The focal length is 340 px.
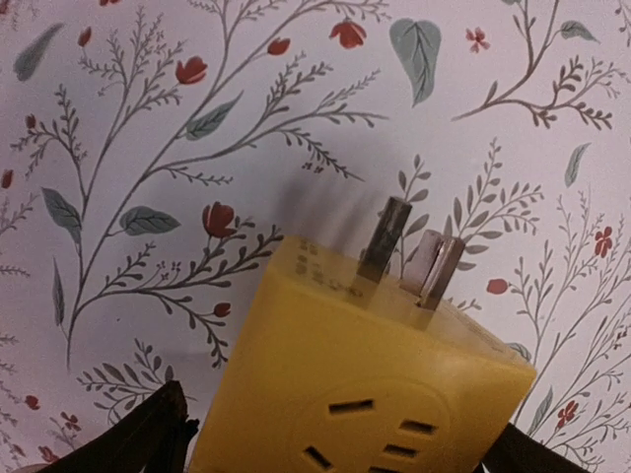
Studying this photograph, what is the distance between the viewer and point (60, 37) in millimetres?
99

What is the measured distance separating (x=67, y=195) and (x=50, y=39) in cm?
7.2

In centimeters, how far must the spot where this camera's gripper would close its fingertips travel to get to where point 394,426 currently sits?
4.7

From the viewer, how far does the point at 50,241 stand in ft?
0.351

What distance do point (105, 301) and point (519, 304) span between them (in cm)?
15.9

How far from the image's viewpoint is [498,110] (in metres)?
0.105

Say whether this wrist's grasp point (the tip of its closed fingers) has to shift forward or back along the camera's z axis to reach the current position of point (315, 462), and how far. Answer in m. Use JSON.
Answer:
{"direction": "back", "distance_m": 0.040}

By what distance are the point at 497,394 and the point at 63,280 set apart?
146 millimetres

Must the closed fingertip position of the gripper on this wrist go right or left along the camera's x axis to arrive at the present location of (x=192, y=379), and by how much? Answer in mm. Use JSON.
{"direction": "left", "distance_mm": 45}

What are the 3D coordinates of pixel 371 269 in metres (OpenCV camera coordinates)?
(0.015, 0.010, 0.087)

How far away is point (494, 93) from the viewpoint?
0.104 meters

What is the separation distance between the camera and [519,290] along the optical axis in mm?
111

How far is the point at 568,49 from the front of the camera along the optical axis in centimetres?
10.2

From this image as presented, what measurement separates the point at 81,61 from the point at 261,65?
0.250 feet

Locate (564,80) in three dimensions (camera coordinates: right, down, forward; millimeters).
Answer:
(105, -63, 104)

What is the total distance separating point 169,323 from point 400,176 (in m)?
0.095

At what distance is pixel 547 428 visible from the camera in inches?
4.69

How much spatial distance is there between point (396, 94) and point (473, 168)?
3.7cm

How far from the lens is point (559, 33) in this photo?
3.99 inches

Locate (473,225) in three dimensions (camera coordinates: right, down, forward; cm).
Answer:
(5.6, -0.2, 10.9)

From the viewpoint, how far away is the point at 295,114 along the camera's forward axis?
10.4 cm

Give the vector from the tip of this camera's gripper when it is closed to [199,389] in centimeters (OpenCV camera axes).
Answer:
(-4.3, 0.8, 2.1)
